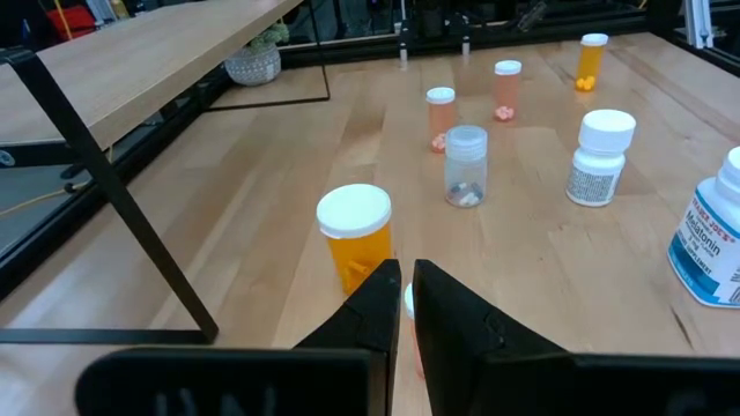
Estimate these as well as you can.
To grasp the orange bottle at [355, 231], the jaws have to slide left.
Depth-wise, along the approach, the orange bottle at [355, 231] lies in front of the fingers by 10.2 cm.
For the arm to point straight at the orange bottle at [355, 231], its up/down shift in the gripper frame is 2.9 cm down.
